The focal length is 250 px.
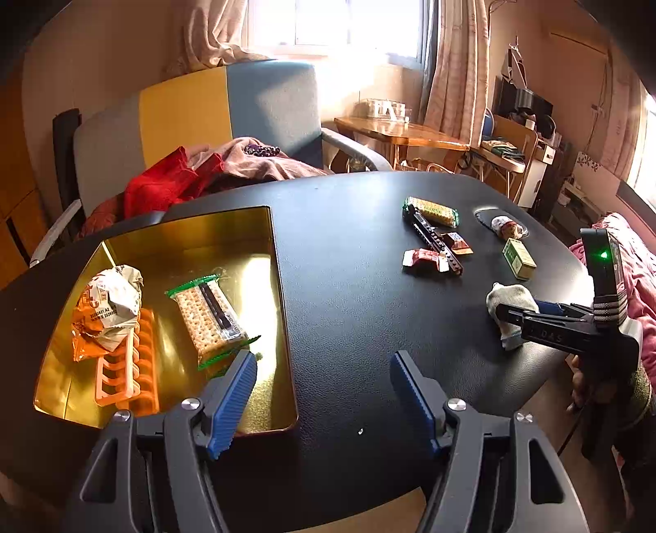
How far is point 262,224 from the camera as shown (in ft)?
1.087

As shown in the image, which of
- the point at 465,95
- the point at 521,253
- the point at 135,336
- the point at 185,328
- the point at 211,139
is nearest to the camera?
the point at 135,336

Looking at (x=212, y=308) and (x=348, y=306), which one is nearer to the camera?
(x=212, y=308)

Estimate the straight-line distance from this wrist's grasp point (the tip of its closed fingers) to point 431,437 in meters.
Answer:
0.076

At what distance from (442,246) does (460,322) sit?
12.1cm

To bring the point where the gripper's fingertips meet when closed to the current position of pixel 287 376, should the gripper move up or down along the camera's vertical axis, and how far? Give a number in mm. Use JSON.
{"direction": "down", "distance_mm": 45}

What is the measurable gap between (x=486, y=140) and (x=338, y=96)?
1040 millimetres

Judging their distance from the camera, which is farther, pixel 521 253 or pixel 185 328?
pixel 521 253

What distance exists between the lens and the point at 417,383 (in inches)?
3.45

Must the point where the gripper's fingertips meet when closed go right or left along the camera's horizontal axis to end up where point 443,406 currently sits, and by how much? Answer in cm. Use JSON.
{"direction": "right", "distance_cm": 4.2}

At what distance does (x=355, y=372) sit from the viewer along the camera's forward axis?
21.8 cm

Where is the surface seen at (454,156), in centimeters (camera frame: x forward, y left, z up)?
(103.9, -67.4, 67.1)

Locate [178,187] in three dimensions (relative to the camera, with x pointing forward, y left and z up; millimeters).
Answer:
(591, 405, 279)

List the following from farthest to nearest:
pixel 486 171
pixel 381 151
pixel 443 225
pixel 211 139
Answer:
1. pixel 486 171
2. pixel 381 151
3. pixel 211 139
4. pixel 443 225

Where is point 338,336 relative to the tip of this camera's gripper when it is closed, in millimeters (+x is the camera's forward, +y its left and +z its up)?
(114, -16, -14)

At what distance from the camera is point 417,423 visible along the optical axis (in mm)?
78

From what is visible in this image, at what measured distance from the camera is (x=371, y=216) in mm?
414

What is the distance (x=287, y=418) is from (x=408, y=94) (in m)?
1.744

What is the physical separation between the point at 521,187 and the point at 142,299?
2274 millimetres

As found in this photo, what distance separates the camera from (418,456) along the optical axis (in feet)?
0.526

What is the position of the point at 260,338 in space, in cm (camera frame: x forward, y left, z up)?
(23.9, 6.1, -5.1)

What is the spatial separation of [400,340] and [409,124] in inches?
58.43

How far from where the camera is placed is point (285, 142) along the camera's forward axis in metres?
0.912

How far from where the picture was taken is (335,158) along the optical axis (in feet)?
4.319

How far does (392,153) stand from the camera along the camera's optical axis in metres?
0.901

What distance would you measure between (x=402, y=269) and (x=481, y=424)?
0.890ft
